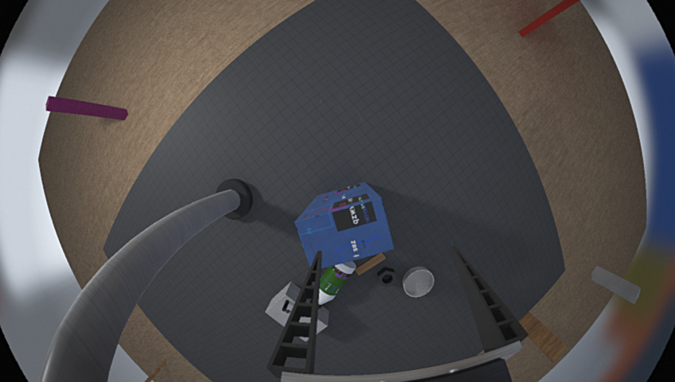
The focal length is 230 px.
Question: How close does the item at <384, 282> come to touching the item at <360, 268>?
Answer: ~1.7cm

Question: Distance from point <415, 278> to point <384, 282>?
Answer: ~7.8cm

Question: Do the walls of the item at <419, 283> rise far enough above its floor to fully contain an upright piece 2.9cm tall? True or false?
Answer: False

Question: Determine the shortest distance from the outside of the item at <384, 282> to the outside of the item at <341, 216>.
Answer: ~13.3cm

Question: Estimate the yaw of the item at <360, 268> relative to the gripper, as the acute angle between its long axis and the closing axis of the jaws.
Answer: ~36°

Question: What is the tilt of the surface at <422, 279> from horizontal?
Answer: ~0°

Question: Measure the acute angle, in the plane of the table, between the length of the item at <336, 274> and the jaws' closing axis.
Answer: ~59°

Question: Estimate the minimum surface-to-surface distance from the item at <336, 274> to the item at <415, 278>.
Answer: ~11.9cm

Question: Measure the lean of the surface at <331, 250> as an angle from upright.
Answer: ~90°

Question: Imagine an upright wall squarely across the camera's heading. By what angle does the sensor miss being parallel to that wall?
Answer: ~83°

